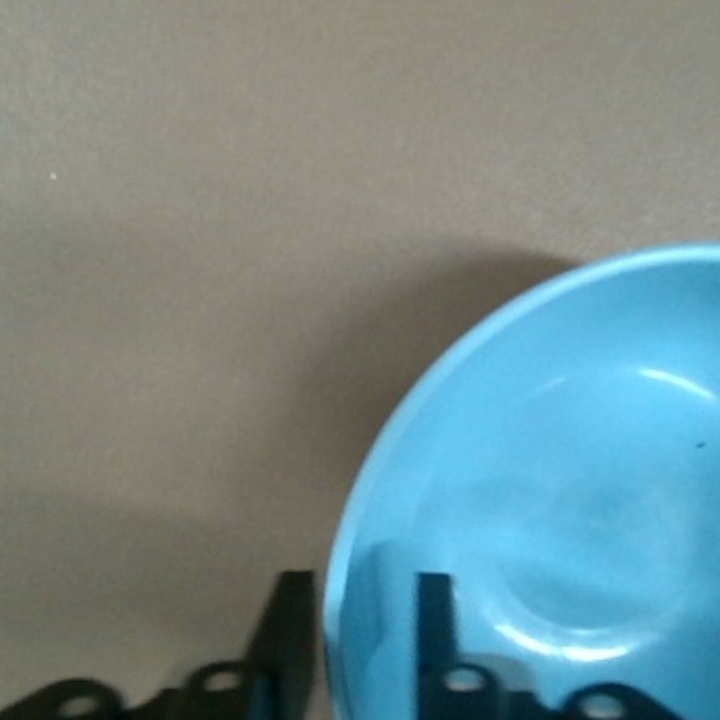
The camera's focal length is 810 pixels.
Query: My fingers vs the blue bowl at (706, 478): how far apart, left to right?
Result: 75 mm to the right.
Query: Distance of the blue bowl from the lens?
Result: 178 mm.
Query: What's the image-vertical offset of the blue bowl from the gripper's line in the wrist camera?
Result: 32 mm up.
